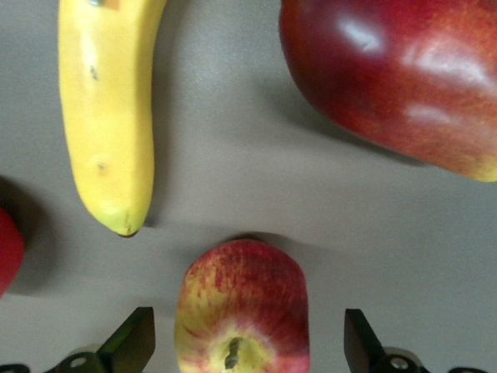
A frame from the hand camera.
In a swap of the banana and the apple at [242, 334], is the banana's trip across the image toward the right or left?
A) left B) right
B) right
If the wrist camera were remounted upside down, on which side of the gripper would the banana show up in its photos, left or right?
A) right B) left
A) right
